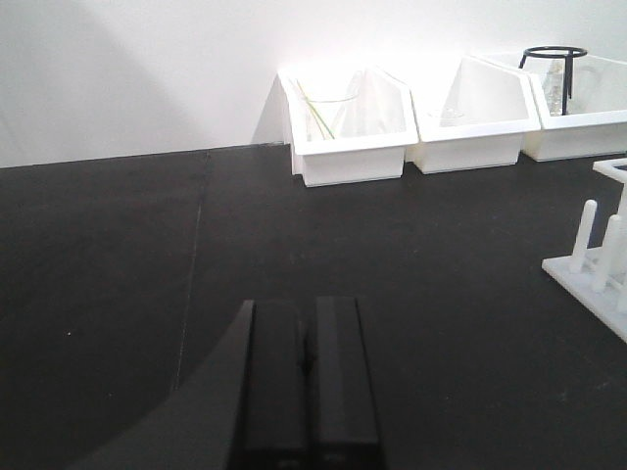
Operator: Of the spot at pixel x=127, y=179 and the spot at pixel x=395, y=143, which sits deeper in the scene?
A. the spot at pixel x=127, y=179
B. the spot at pixel x=395, y=143
Robot: A. the spot at pixel x=127, y=179
Operator: Please tell me the depth of the spot at pixel x=252, y=265 as seen from the camera.
A. 24 cm
B. 48 cm
Robot: B. 48 cm
Operator: Check which of the spot at pixel x=543, y=126 and the spot at pixel x=621, y=305 is farther from the camera.
A. the spot at pixel x=621, y=305
B. the spot at pixel x=543, y=126
Robot: B. the spot at pixel x=543, y=126
Operator: What depth does the camera see the spot at pixel x=79, y=404 at?
A. 18 cm
B. 33 cm
Robot: B. 33 cm
Operator: What's the z-distance of the spot at pixel x=569, y=385 from the camera?
A. 32 cm
B. 62 cm
Robot: A. 32 cm
Operator: How far is the spot at pixel x=127, y=179 located from the spot at pixel x=569, y=385?
A. 14 cm
B. 125 cm
C. 60 cm
D. 29 cm
Robot: C. 60 cm
